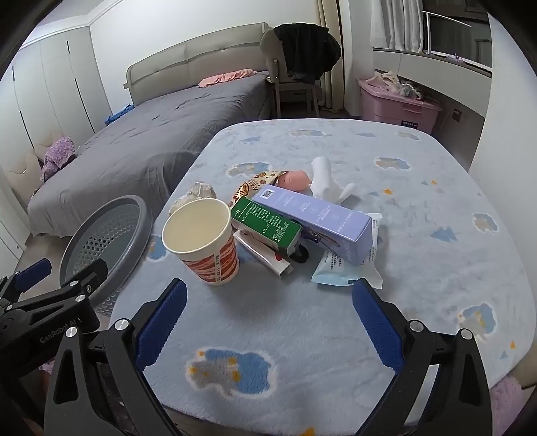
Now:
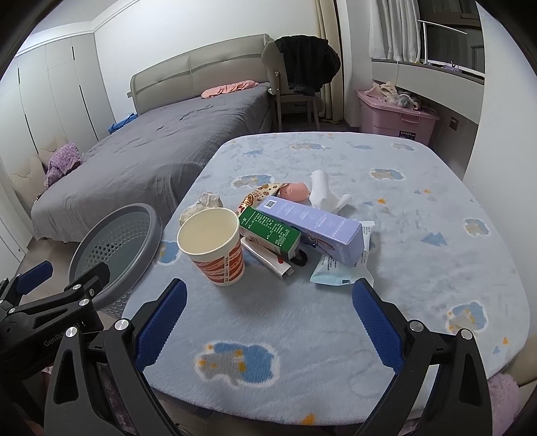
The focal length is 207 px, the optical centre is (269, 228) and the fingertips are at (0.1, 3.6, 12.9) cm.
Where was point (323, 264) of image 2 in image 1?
[325, 262]
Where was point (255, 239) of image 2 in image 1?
[250, 234]
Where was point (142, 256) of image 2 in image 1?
[131, 252]
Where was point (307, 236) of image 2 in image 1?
[309, 230]
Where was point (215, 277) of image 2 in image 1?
[205, 276]
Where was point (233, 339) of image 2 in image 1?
[226, 345]
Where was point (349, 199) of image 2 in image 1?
[353, 188]
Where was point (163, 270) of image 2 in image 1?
[152, 267]
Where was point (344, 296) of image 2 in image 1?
[348, 298]
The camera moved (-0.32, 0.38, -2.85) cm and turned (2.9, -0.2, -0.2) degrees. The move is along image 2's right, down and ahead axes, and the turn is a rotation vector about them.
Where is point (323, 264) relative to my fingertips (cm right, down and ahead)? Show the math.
In image 1: (325, 262)
Lens distortion: small
Corrected for the turn = (325, 262) rotated by (-2.9, 0.2, 0.2) degrees = (326, 273)
Disparity in y = 273 - 264 = 9 px, too small to triangulate
Depth by eye ≈ 24.1 cm
Right of the camera ≈ 6.4 cm
Down from the camera ≈ 4.3 cm
Offset = (right, down, depth) - fingertips = (6.4, 4.3, 24.1) - (0.1, 3.6, 12.9) = (6.3, 0.7, 11.2) cm
Would the fingertips close on that exact spot? no
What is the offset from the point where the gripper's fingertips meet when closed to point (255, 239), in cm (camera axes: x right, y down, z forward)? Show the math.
In image 1: (250, 234)
Lens distortion: small
Corrected for the turn = (250, 234) rotated by (-2.9, 0.2, 0.2) degrees = (251, 244)
Disparity in y = 244 - 239 = 5 px, too small to triangulate
Depth by eye ≈ 27.0 cm
Right of the camera = (x - centre x) · depth / focal length = (255 - 269) · 27.0 / 207 = -1.8 cm
Down from the camera = (y - centre y) · depth / focal length = (239 - 228) · 27.0 / 207 = 1.4 cm
Offset = (right, down, depth) - fingertips = (-1.8, 1.4, 27.0) - (0.1, 3.6, 12.9) = (-1.9, -2.2, 14.1) cm
Would the fingertips close on that exact spot? no
